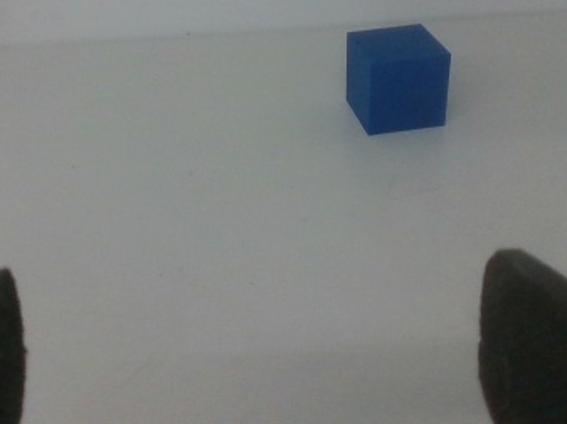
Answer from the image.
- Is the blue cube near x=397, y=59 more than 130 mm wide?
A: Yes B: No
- B: No
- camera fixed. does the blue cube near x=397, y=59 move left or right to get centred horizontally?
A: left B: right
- A: left
